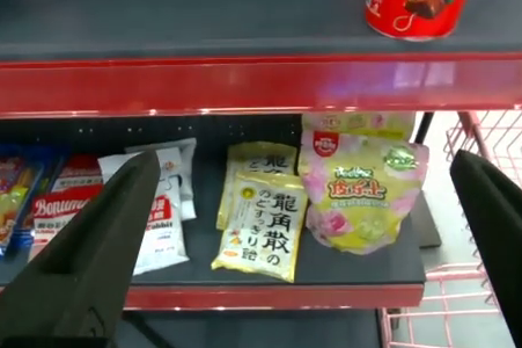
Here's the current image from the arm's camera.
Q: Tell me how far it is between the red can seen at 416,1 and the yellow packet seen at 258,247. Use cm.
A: Somewhere around 44 centimeters.
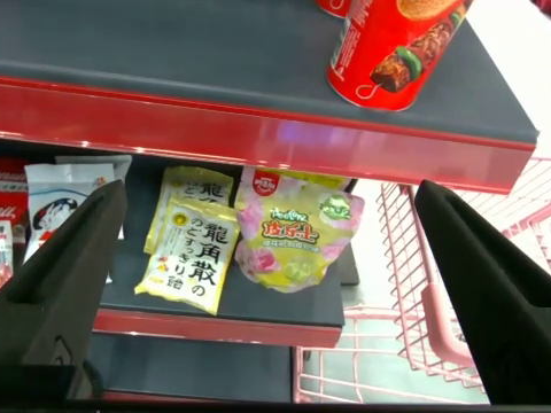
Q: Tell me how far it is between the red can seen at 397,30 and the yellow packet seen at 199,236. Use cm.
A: Somewhere around 47 centimeters.
